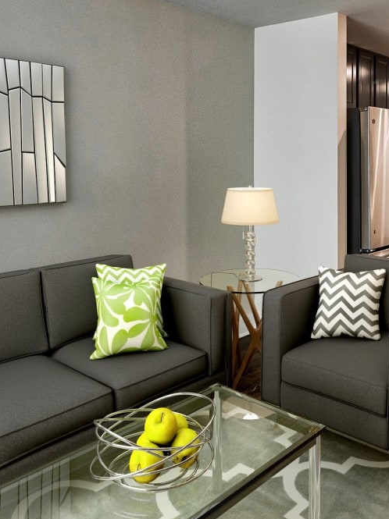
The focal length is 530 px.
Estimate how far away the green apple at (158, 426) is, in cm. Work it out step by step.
Endpoints: (161, 407), (161, 446)
Physical span: about 12.4 cm
Span in pixels = 446 - 407 = 39 px
Depth = focal length * physical span / span in pixels = 530 * 12.4 / 39 = 168.5 cm
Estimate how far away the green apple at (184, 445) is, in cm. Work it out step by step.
Endpoints: (186, 427), (186, 468)
Physical span: about 13.1 cm
Span in pixels = 468 - 427 = 41 px
Depth = focal length * physical span / span in pixels = 530 * 13.1 / 41 = 169.3 cm
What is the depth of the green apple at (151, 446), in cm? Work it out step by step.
Endpoints: (139, 436), (162, 458)
Physical span: about 10.1 cm
Span in pixels = sqrt((162 - 139)^2 + (458 - 436)^2) = 32 px
Depth = focal length * physical span / span in pixels = 530 * 10.1 / 32 = 167.3 cm
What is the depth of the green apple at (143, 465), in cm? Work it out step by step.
Endpoints: (145, 450), (145, 484)
Physical span: about 10.5 cm
Span in pixels = 484 - 450 = 34 px
Depth = focal length * physical span / span in pixels = 530 * 10.5 / 34 = 163.7 cm
